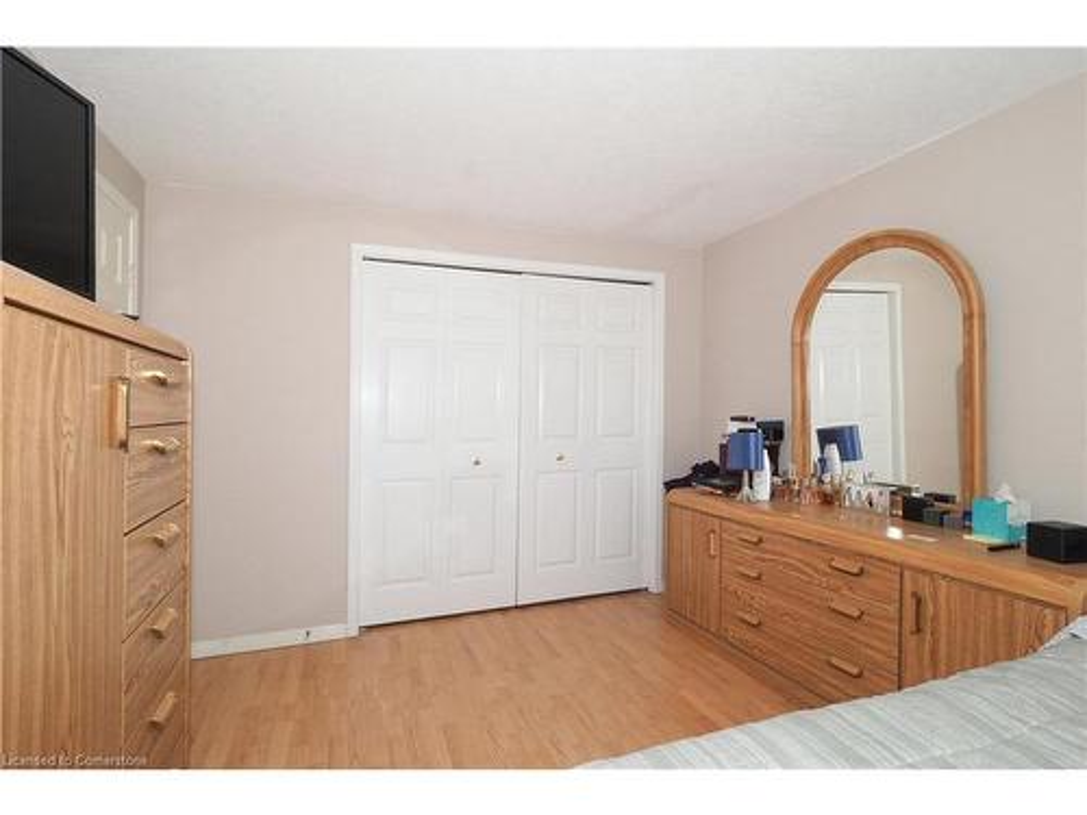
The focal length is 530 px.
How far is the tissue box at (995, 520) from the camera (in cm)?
181.9
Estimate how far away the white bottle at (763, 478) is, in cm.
265.4
